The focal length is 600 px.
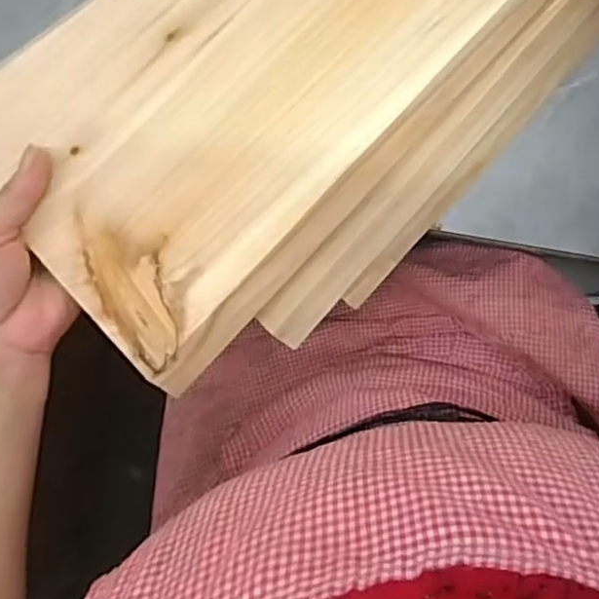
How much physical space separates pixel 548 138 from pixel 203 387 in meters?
0.371

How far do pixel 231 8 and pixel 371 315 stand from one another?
302mm

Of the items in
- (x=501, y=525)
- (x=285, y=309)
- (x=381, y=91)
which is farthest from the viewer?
(x=285, y=309)

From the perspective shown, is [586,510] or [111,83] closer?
[586,510]

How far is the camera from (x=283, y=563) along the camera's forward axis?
23.9 centimetres

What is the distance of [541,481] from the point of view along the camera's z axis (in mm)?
247

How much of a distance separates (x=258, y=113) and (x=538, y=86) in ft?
0.694

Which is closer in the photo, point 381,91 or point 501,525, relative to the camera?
point 501,525

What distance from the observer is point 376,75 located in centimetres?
38.4

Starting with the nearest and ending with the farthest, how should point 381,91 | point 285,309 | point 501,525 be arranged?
point 501,525, point 381,91, point 285,309

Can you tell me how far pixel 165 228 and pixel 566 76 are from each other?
31.3 centimetres

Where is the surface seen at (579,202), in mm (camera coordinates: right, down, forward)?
(213, -73, 423)

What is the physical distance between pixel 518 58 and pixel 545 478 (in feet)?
0.964

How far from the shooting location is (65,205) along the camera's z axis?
1.341ft

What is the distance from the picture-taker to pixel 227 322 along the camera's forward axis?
40.3 centimetres

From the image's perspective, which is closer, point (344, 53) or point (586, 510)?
point (586, 510)

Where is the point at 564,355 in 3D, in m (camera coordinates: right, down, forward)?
(0.206, 0.043, 0.449)

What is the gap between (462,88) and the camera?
0.390 meters

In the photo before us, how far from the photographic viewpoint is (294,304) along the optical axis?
426 mm

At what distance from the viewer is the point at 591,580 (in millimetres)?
201

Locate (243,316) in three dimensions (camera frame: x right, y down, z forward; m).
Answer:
(-0.033, 0.007, 0.406)

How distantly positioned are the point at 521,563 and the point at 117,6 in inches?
15.90

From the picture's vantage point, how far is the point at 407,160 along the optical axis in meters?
0.402
